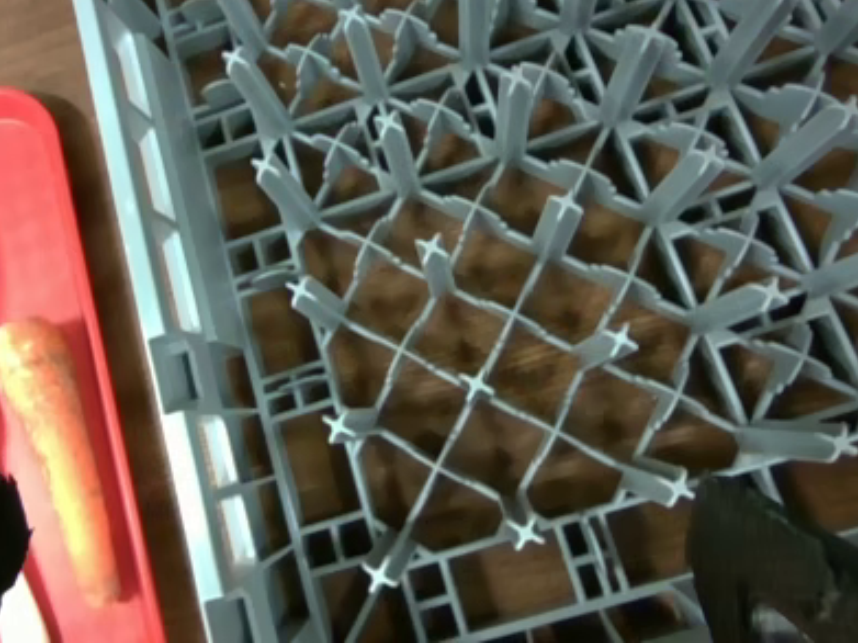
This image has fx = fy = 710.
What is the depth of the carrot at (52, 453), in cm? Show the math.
Physical size ≈ 13.6 cm
Edge pixels: (20, 322), (89, 599)
Size in pixels = √((89 − 20)² + (599 − 322)²) = 285 px
Depth = focal length × physical size / size in pixels = 710 × 13.6 / 285 = 33.9 cm
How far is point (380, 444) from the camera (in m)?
0.34
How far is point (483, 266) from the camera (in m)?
0.35
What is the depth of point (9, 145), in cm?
41.3
